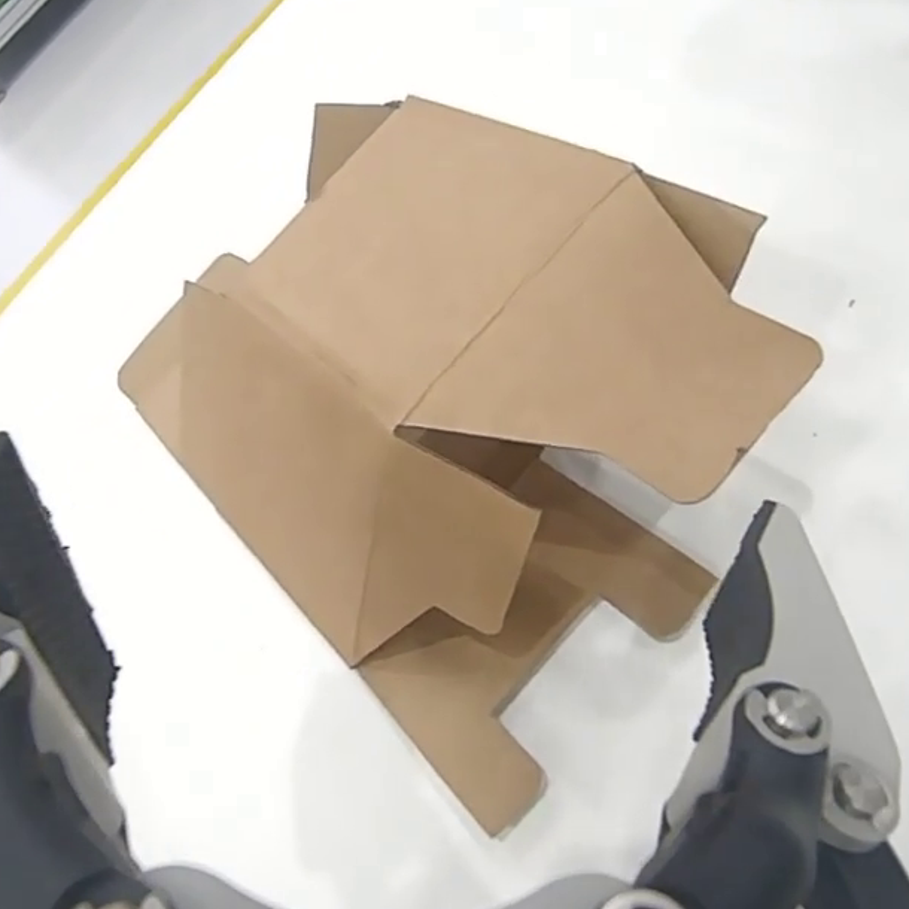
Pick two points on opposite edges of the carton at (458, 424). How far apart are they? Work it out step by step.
Physical size ≈ 14.0 cm
Edge pixels: (311, 621), (646, 175)
Size in the image = √((646 - 311)² + (621 - 175)²) = 558 px
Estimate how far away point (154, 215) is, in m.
0.361
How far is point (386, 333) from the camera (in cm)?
17.0
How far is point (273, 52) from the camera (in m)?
0.377
